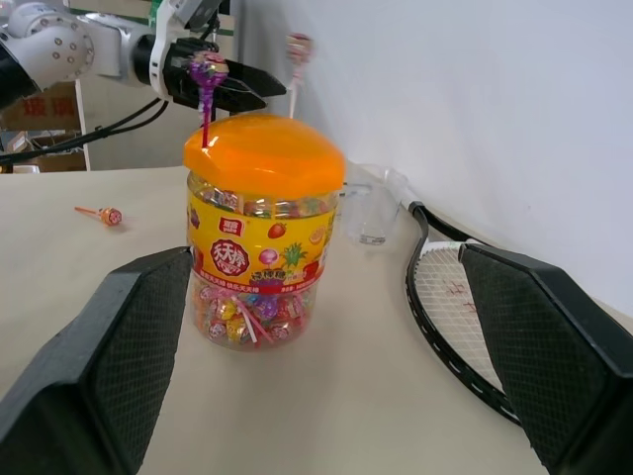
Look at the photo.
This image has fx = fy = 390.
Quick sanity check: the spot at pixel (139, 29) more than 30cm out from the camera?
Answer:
Yes.
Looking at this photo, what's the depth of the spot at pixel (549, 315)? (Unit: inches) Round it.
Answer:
About 3in from the camera.
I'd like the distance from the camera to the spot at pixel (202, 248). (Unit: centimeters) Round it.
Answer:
32cm, roughly.
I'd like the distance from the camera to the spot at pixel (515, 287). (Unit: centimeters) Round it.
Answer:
About 8cm from the camera.
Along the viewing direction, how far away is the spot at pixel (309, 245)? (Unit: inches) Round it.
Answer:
That's 13in.
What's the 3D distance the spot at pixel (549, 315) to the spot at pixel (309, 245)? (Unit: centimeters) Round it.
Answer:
Estimated: 26cm.
